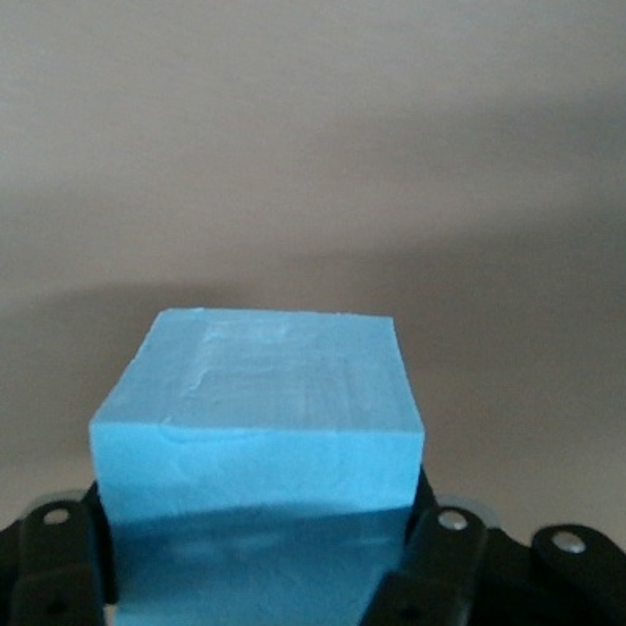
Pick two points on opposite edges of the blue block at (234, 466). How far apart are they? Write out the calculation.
True size ≈ 5.9 cm
Edge pixels: (95, 466), (418, 468)
Size in the image = √((418 - 95)² + (468 - 466)²) = 323 px
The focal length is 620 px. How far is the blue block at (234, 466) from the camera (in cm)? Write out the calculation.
Distance from the camera = focal length × true size / size in the image = 620 × 5.9 / 323 = 11.3 cm
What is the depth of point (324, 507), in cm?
11.5
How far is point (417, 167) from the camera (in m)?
0.26
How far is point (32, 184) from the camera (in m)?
0.24
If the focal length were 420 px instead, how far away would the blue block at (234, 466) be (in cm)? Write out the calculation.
Distance from the camera = focal length × true size / size in the image = 420 × 5.9 / 323 = 7.7 cm
